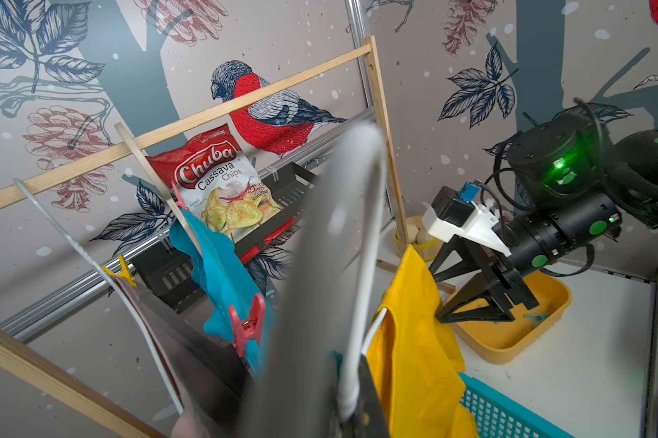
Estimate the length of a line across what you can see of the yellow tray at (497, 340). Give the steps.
Actual size ≈ 24.6 cm
Opposite edges: (472, 348), (567, 287)
Size in the image = √((567 − 472)² + (348 − 287)²) = 113 px
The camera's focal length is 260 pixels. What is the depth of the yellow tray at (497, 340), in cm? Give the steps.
Depth = focal length × actual size ÷ size in the image = 260 × 24.6 ÷ 113 = 56.6 cm
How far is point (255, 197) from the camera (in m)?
0.565
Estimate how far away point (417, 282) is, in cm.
26.5
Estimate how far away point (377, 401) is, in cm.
7.2
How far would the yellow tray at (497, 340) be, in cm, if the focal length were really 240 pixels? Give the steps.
Depth = focal length × actual size ÷ size in the image = 240 × 24.6 ÷ 113 = 52.2 cm
